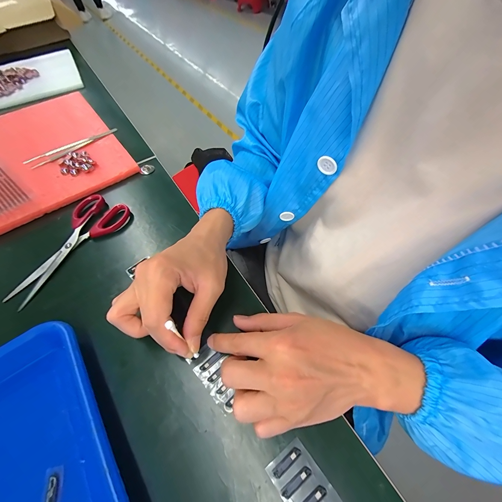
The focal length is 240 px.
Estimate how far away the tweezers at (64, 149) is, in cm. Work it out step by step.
Opposite edges: (26, 164), (116, 128)
Actual size parallel to the image plane ≈ 16.9 cm
Size in the image = √((116 − 26)² + (164 − 128)²) = 97 px
Distance from the camera = focal length × actual size / size in the image = 240 × 16.9 / 97 = 41.8 cm
